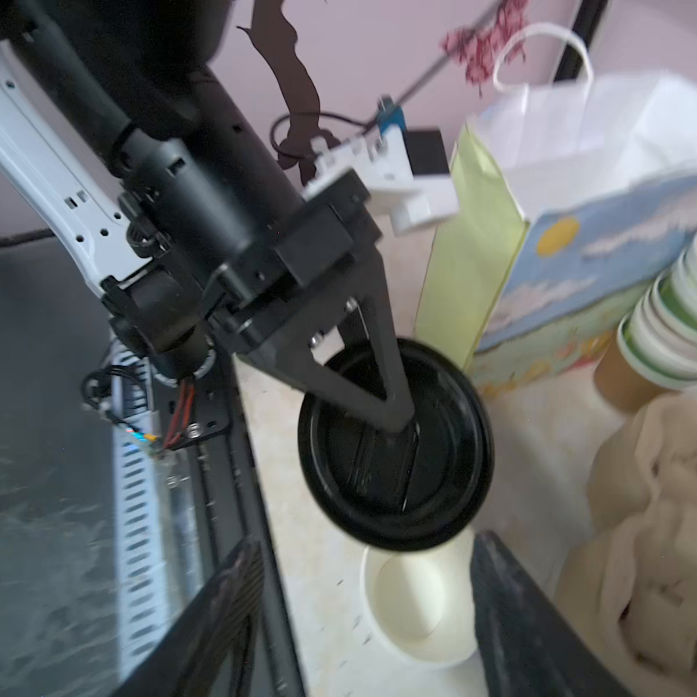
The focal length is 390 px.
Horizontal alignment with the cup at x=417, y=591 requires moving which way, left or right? Should be right.
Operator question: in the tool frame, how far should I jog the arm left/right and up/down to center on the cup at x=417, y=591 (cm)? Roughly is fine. It's 5 centimetres right and 26 centimetres down.
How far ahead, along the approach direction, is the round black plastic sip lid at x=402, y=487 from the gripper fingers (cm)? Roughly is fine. Roughly 7 centimetres ahead of the tips.
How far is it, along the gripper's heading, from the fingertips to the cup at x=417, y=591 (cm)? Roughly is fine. The cup at x=417, y=591 is 15 centimetres ahead.
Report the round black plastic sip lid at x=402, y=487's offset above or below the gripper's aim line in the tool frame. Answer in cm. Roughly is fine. It's 5 centimetres down in the gripper's frame.
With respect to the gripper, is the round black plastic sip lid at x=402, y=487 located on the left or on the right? The round black plastic sip lid at x=402, y=487? right.
